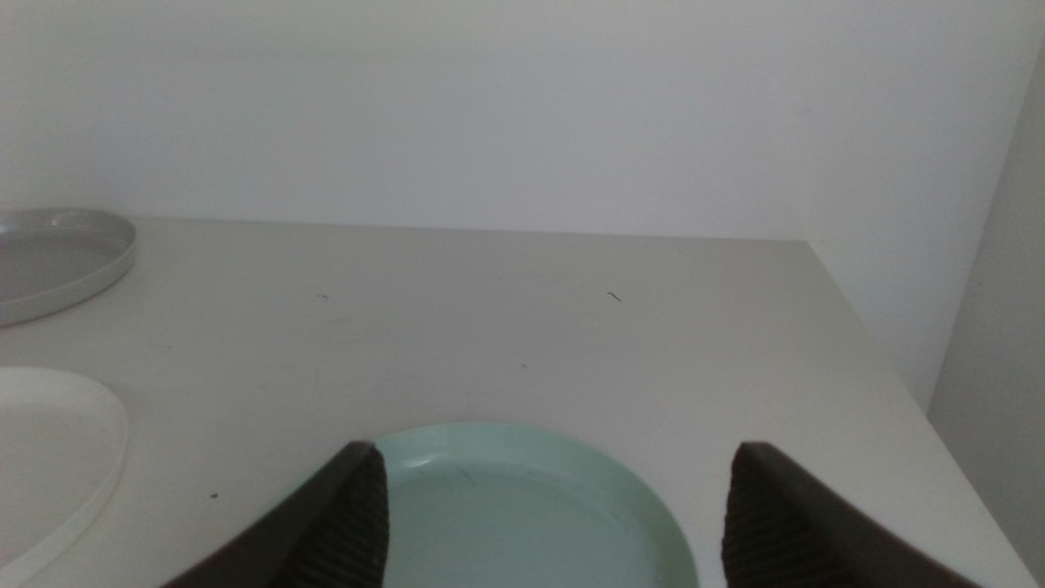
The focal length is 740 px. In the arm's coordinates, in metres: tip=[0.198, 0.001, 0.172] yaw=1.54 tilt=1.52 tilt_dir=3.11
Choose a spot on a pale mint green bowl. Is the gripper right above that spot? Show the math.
Pale mint green bowl: pixel (520, 512)
Spot straight below the gripper: below the image
Gap right in the image: about -0.013 m
Gap up in the image: about 0.180 m
Image right, in the arm's axes = (cos(yaw), sin(yaw)) = (cos(1.54), sin(1.54)) = (0.031, 1.000)
Image up, in the arm's axes = (-sin(yaw), cos(yaw)) = (-1.000, 0.031)
Move = gap right * image right + gap up * image up = -0.013 * (0.031, 1.000) + 0.180 * (-1.000, 0.031) = (-0.180, -0.007) m
Goal = tip + move = (0.198, 0.001) + (-0.180, -0.007) = (0.018, -0.006) m
Distance to move = sqrt((-0.180)^2 + (-0.007)^2) = 0.180 m
Lined up (within 0.02 m)? 0.180 >= 0.02, so no
